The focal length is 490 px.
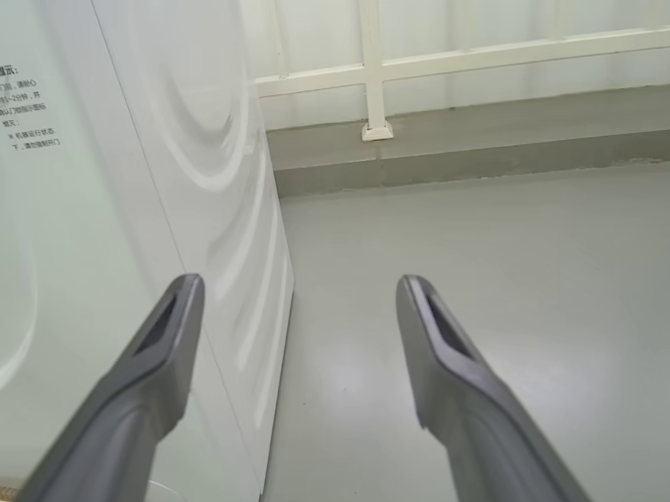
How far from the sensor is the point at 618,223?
35.44 inches

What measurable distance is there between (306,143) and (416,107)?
0.963 ft

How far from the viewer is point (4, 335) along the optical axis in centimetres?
36.7

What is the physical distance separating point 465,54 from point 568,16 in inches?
9.08

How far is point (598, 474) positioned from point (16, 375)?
0.57m

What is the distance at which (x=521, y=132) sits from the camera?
3.560 feet

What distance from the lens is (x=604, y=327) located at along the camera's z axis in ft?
2.35

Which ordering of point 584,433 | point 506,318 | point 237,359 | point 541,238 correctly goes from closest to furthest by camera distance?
point 237,359 → point 584,433 → point 506,318 → point 541,238

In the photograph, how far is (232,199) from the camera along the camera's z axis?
1.644 ft

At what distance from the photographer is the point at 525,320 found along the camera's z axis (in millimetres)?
746

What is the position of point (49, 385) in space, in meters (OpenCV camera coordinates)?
(-0.229, 0.109, 0.375)

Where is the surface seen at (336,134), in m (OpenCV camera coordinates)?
(0.004, -0.286, 1.185)

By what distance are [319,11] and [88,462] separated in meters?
1.10

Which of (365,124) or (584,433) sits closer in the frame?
(584,433)

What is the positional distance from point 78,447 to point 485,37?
1.18 m

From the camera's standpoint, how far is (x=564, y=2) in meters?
1.01

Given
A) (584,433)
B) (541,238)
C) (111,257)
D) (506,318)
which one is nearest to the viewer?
(111,257)

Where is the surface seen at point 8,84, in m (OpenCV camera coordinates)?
(-0.173, -0.088, 0.233)

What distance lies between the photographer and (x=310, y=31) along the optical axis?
1.04 metres

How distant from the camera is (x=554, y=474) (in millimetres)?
66

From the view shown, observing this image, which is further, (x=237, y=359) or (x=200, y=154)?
(x=237, y=359)

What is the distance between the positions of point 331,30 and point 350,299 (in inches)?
23.97

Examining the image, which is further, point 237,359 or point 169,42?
point 237,359
